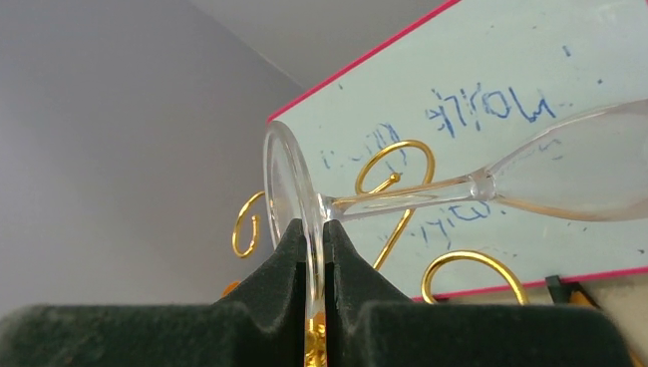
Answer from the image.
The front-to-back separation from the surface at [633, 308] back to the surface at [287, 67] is 0.447 meters.
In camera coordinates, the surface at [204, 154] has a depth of 0.814 meters.
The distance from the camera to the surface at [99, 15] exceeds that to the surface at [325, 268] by 0.589 meters.
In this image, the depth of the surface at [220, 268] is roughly 0.856 meters.
